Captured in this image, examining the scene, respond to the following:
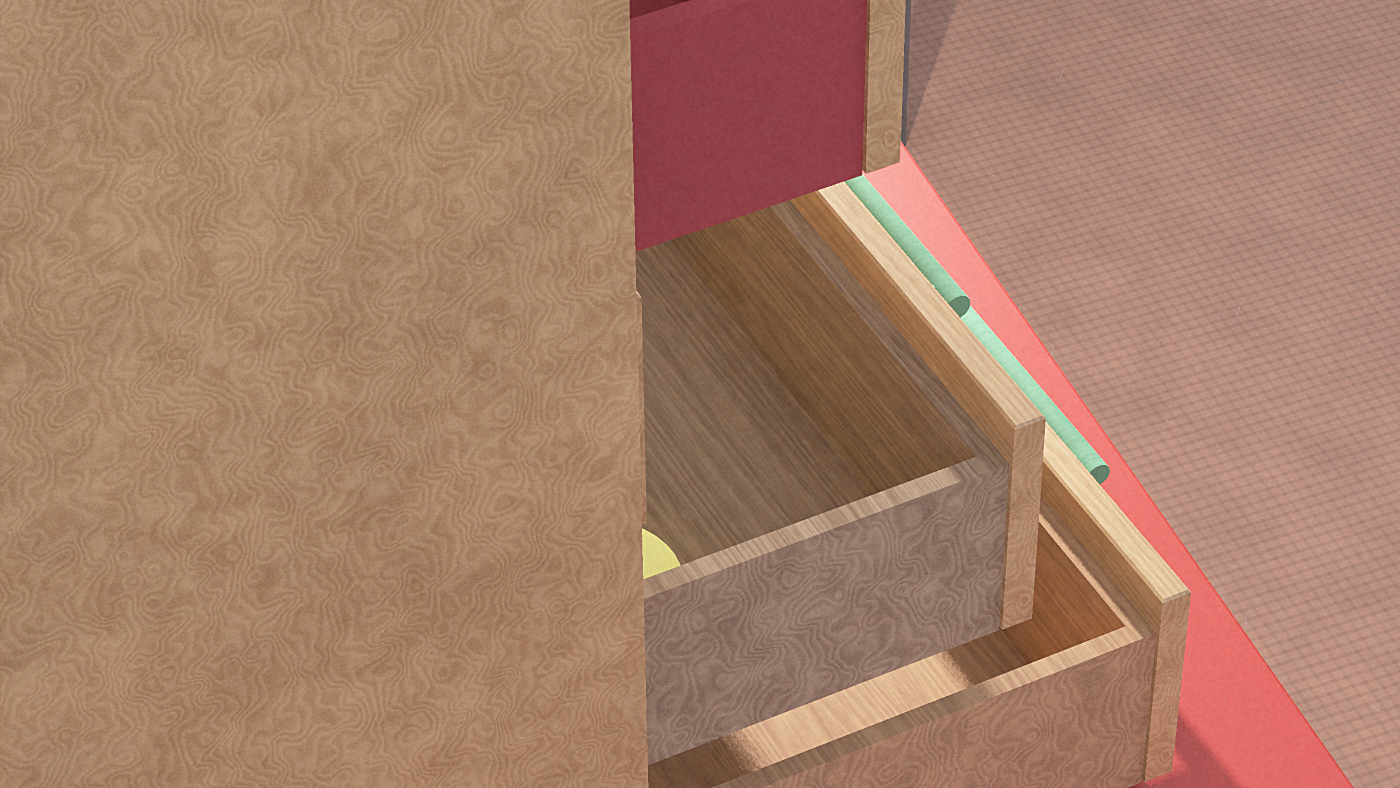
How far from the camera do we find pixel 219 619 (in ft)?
3.83

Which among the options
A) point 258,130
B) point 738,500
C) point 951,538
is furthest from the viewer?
point 738,500

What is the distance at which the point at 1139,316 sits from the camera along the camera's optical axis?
2938 millimetres

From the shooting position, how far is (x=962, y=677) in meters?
1.52

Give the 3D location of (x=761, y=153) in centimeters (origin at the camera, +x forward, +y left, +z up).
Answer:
(118.6, -1.8, 7.2)

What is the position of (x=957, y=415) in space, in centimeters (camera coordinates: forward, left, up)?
(134.9, -8.7, -0.7)

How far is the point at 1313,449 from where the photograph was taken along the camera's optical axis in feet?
9.29

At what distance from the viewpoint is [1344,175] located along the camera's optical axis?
3.06 metres

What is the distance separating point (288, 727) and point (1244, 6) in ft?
6.97

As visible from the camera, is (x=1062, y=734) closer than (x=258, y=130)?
No

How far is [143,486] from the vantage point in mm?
1119

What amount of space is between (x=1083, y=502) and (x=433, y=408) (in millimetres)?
372

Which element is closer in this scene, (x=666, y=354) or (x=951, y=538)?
(x=951, y=538)

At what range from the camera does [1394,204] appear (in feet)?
9.94

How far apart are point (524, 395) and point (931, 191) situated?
618 millimetres

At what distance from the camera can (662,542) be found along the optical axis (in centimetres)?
138.7

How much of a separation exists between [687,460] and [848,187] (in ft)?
0.39

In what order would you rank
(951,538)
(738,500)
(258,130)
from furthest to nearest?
(738,500) > (951,538) > (258,130)

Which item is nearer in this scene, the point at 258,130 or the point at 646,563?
the point at 258,130

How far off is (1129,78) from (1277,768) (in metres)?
1.69

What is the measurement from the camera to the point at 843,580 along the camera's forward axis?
52.30 inches

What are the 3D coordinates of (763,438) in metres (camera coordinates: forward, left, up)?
(1.454, -0.023, -0.016)

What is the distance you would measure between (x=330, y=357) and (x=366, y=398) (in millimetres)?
22
